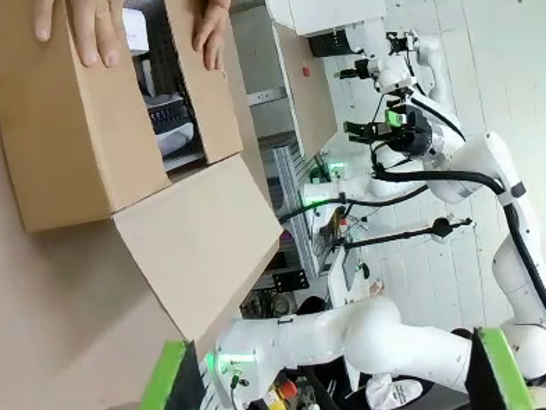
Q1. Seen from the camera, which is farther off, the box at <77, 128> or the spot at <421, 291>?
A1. spot at <421, 291>

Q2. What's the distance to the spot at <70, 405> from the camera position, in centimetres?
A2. 42.9

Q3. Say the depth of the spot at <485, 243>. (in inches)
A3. 127.5

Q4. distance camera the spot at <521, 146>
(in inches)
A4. 116.1

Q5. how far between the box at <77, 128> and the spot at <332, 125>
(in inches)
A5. 98.9

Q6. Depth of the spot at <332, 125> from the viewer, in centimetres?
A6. 281.5

